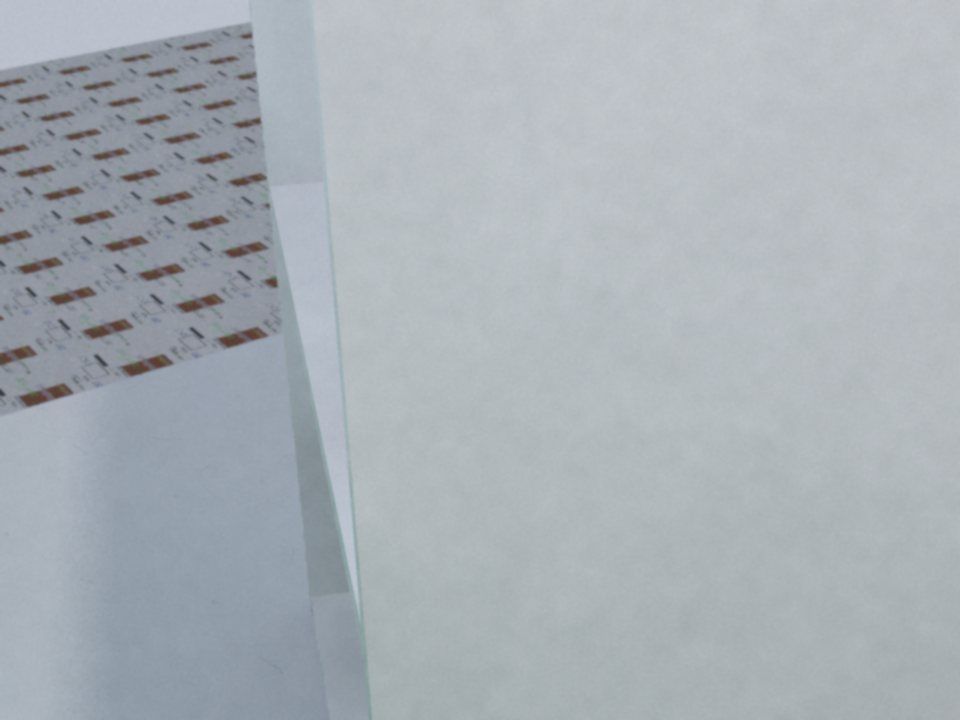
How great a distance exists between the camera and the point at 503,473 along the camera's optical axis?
0.514 metres

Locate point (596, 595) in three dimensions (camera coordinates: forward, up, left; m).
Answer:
(0.543, -0.079, -0.039)

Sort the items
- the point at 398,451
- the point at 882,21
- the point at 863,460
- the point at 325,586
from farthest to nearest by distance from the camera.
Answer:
the point at 325,586
the point at 863,460
the point at 398,451
the point at 882,21

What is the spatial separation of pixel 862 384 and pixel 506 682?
6.18 inches

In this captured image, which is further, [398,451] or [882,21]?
[398,451]

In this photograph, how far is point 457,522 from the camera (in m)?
0.519

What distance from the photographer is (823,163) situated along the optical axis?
0.487 m

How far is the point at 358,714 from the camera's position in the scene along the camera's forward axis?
0.969 m

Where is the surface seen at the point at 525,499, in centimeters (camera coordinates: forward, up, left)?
(52.0, -4.5, -1.5)

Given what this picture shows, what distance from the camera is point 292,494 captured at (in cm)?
122.9

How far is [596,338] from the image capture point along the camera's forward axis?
19.65 inches

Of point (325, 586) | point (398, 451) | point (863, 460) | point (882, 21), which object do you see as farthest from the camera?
point (325, 586)

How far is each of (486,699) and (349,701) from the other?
0.444m

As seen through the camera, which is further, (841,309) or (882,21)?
(841,309)

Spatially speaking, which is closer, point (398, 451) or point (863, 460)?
point (398, 451)

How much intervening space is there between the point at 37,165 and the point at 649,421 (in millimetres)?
3844

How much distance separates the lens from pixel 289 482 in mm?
1245

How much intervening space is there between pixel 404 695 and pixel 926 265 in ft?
0.733

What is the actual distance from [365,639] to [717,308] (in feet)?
0.523

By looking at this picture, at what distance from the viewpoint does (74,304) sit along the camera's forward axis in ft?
10.997

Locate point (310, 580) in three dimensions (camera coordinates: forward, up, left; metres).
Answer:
(1.074, -0.147, 0.113)

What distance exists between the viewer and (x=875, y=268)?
1.663ft

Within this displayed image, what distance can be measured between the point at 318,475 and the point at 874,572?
537 mm
